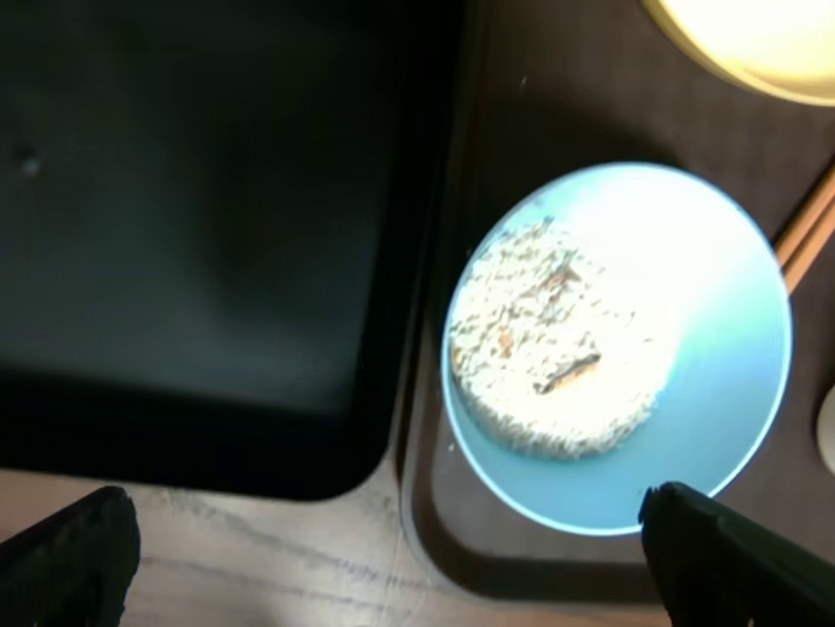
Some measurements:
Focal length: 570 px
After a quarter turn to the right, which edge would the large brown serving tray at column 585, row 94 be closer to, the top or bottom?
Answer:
Bottom
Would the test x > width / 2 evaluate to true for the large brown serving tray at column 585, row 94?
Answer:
Yes
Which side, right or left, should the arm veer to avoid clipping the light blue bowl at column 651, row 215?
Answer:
Left
